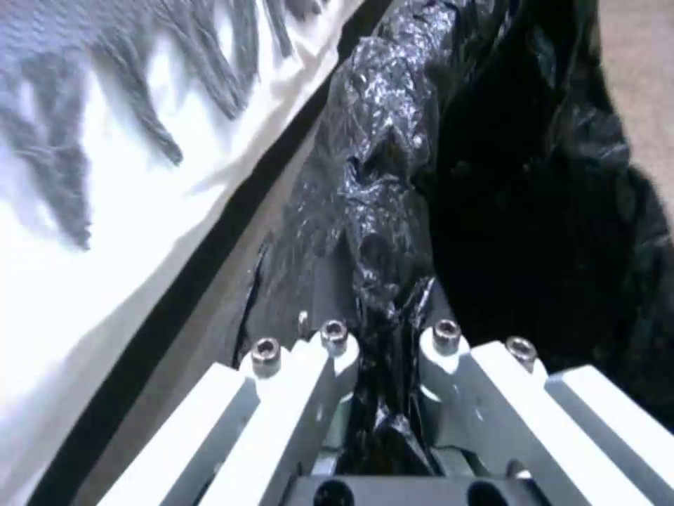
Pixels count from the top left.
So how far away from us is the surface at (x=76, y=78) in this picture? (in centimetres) 23.2
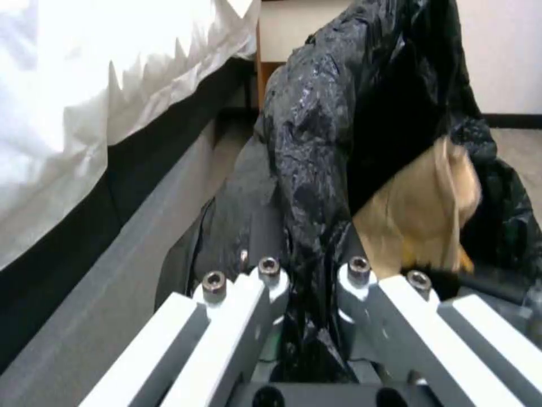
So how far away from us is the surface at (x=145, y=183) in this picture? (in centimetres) 53.0
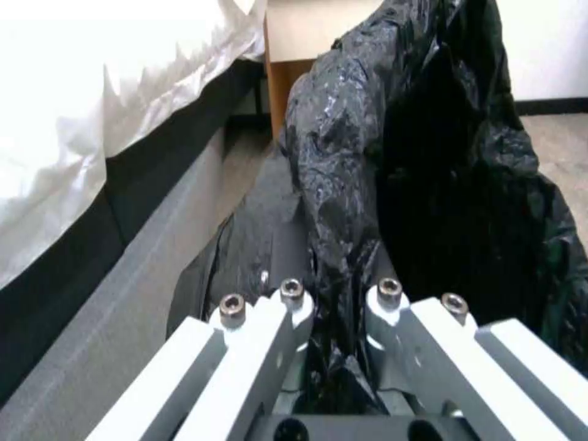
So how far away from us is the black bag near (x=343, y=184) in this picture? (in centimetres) 11.1
